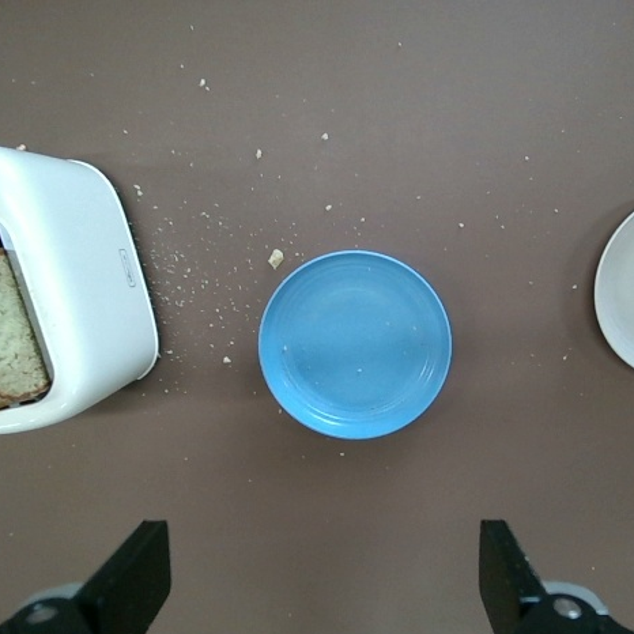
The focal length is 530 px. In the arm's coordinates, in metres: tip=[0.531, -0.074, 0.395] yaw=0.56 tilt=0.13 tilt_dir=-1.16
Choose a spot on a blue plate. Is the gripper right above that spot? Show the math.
Blue plate: pixel (353, 334)
Spot straight below the gripper: (357, 310)
Offset right in the picture ~ -0.005 m
Offset up in the picture ~ -0.024 m
Picture right, in the arm's axes = (cos(yaw), sin(yaw)) = (cos(0.56), sin(0.56)) = (0.847, 0.531)
Picture up, in the arm's axes = (-sin(yaw), cos(yaw)) = (-0.531, 0.847)
Move = offset right * picture right + offset up * picture up = -0.005 * (0.847, 0.531) + (-0.024) * (-0.531, 0.847) = (0.009, -0.023) m
Goal = tip + move = (0.531, -0.074) + (0.009, -0.023) = (0.540, -0.097) m
Distance to move = sqrt(0.009**2 + (-0.023)**2) = 0.025 m
Lined up (within 0.02 m)? 0.025 >= 0.02, so no
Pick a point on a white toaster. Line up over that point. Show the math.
White toaster: pixel (51, 210)
Spot straight below the gripper: (357, 310)
Offset right in the picture ~ -0.233 m
Offset up in the picture ~ 0.107 m
Picture right, in the arm's axes = (cos(yaw), sin(yaw)) = (cos(0.56), sin(0.56)) = (0.847, 0.531)
Picture up, in the arm's axes = (-sin(yaw), cos(yaw)) = (-0.531, 0.847)
Move = offset right * picture right + offset up * picture up = -0.233 * (0.847, 0.531) + 0.107 * (-0.531, 0.847) = (-0.254, -0.033) m
Goal = tip + move = (0.531, -0.074) + (-0.254, -0.033) = (0.277, -0.107) m
Distance to move = sqrt((-0.254)**2 + (-0.033)**2) = 0.256 m
Lined up already (within 0.02 m)? 0.256 >= 0.02, so no
